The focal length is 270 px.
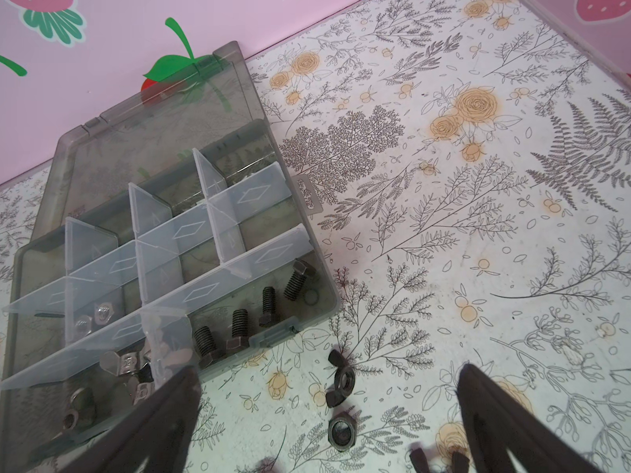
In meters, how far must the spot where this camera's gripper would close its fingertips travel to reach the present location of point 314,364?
0.148

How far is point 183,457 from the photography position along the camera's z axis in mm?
89

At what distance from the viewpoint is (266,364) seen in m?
0.243

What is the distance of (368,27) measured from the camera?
34.8 centimetres

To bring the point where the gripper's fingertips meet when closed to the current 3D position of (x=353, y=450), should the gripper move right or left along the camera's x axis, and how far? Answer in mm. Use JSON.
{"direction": "right", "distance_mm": 25}

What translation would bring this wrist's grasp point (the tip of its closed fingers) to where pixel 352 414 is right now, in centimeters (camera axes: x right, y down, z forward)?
(2.6, 8.4, 11.8)

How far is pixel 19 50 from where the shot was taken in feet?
1.102

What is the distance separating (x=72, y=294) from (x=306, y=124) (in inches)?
11.11

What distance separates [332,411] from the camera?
0.217 metres

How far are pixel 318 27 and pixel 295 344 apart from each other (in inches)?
15.51

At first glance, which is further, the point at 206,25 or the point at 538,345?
the point at 206,25

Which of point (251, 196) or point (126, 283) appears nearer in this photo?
point (251, 196)

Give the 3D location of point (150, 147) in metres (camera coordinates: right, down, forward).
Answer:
(-0.225, -0.116, 0.377)

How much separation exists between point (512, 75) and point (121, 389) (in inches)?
19.66

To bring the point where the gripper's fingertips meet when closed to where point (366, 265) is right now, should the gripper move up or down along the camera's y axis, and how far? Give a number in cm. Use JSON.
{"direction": "up", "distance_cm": 2.3}

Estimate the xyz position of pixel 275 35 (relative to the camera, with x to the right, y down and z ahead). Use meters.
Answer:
(-0.060, -0.288, 0.404)

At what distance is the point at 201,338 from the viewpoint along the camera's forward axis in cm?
24.6

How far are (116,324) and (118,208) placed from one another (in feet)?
0.429

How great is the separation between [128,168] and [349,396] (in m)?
0.384

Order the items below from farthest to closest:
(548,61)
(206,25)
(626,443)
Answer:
1. (206,25)
2. (548,61)
3. (626,443)

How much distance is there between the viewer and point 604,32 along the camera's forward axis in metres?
0.285

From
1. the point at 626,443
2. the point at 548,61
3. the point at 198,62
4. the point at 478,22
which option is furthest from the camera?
the point at 198,62

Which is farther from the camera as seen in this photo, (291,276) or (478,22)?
(478,22)

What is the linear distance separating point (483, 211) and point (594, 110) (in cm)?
14.5

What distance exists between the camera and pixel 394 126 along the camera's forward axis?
0.288 meters

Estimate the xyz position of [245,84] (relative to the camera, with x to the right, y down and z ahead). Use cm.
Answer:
(-9.1, -18.7, 34.9)

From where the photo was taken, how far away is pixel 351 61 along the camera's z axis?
335 millimetres
